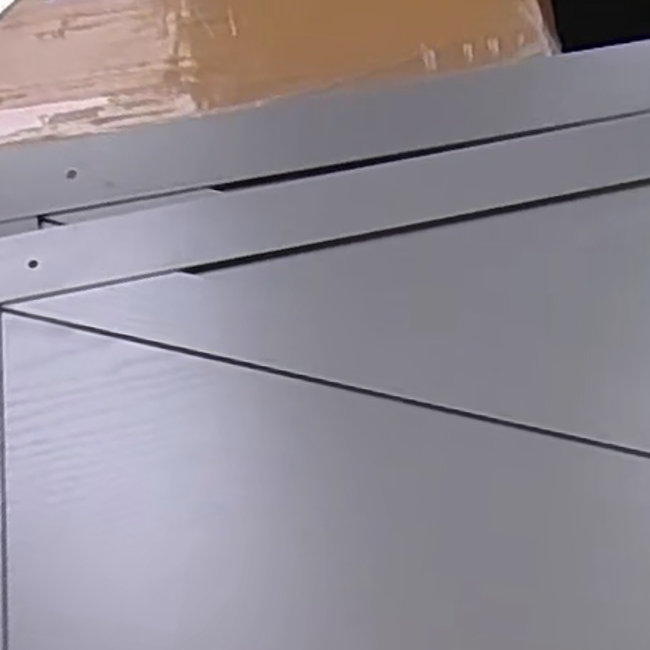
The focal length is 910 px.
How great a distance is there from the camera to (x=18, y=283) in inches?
17.60

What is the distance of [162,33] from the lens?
52.7 centimetres

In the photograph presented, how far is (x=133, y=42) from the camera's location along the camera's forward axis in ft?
1.721

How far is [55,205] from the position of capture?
1.543 feet

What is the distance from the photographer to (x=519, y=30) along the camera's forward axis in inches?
20.59

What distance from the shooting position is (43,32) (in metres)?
0.523

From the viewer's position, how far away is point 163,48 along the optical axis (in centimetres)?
52.3

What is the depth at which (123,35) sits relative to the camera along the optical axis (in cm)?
52.5

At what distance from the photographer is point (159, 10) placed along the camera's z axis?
0.531 meters
